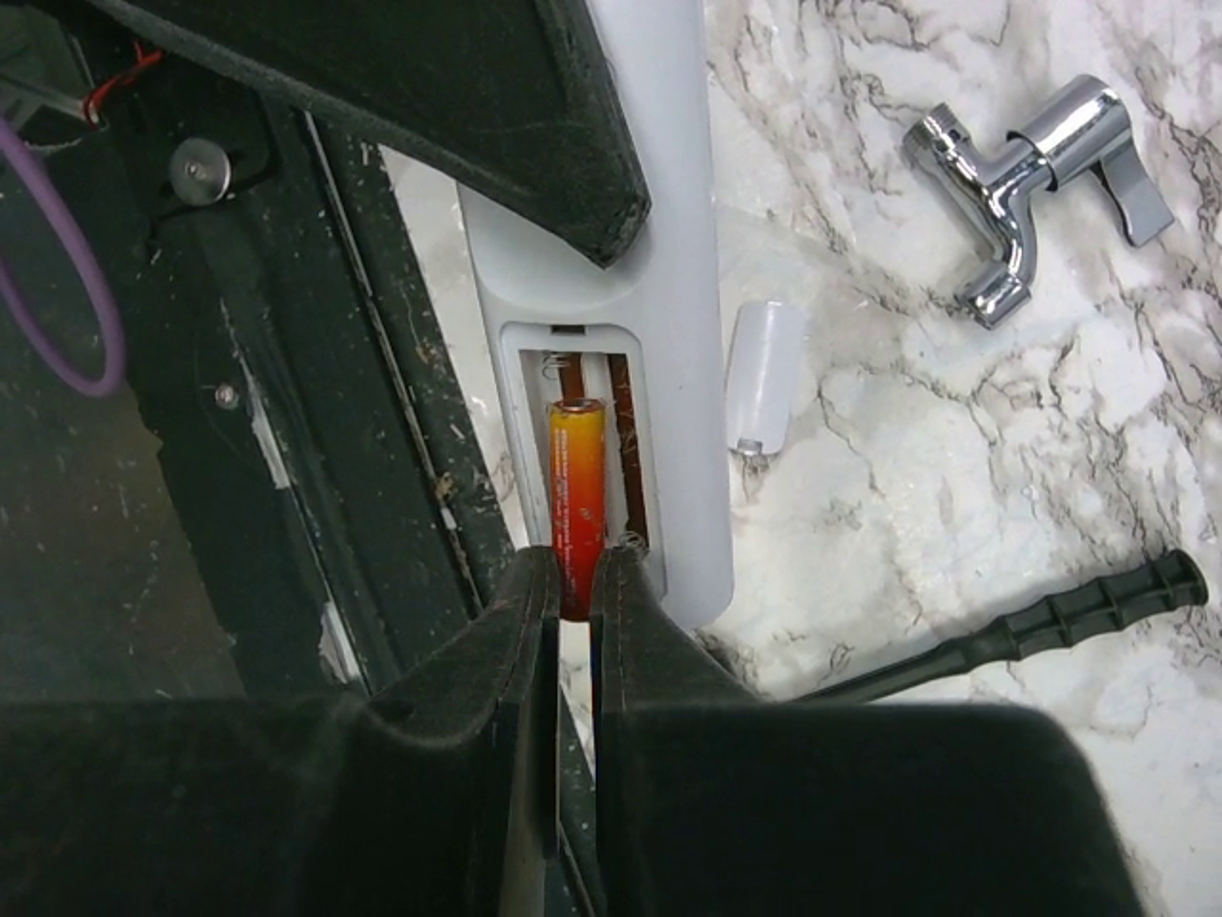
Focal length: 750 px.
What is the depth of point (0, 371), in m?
0.365
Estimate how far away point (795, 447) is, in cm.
31.4
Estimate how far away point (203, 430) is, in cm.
35.2
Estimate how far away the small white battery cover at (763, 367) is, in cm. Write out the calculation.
Physical span ≈ 6.5 cm
Edges: (751, 459), (773, 302)
Span in the image = sqrt((773 - 751)^2 + (459 - 302)^2) = 159 px
Distance from the camera = focal length * physical span / span in the image = 750 * 6.5 / 159 = 30.7 cm
